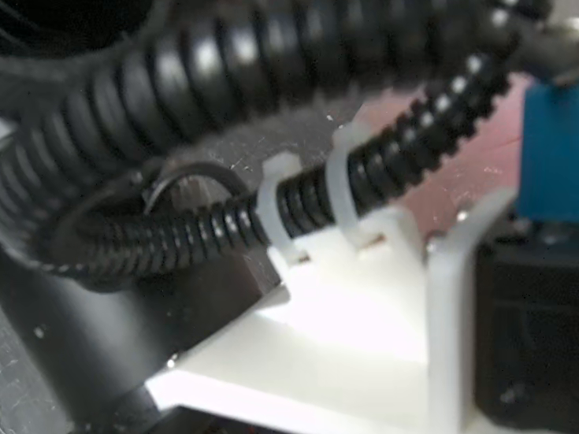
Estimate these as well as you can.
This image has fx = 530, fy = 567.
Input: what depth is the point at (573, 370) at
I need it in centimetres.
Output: 6.6 cm.
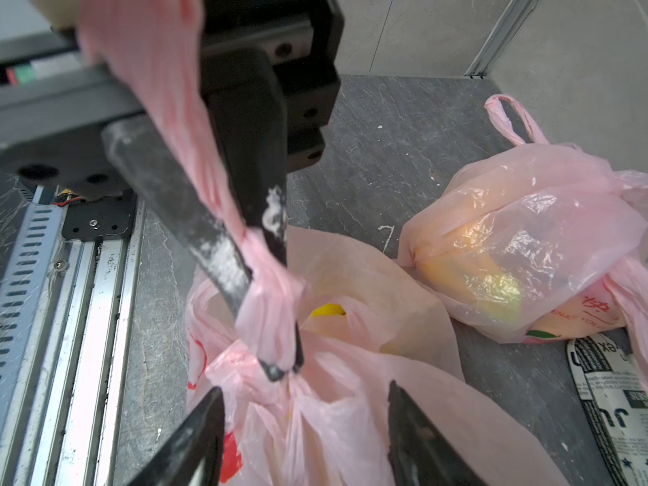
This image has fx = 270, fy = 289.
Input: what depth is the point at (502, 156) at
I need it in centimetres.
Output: 30.1 cm.
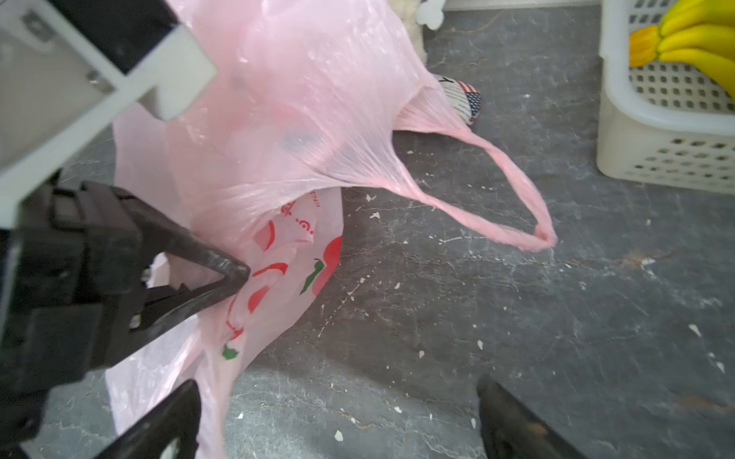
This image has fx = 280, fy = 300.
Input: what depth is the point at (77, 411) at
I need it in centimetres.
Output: 28.4 cm.
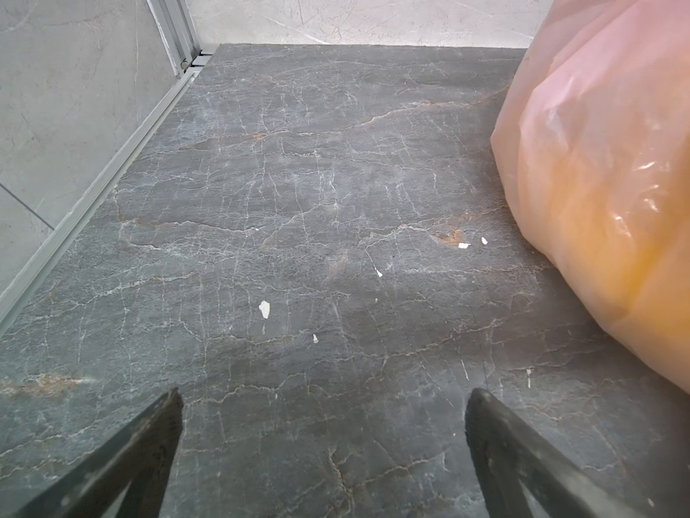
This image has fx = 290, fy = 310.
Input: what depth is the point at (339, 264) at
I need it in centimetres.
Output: 18.1 cm.
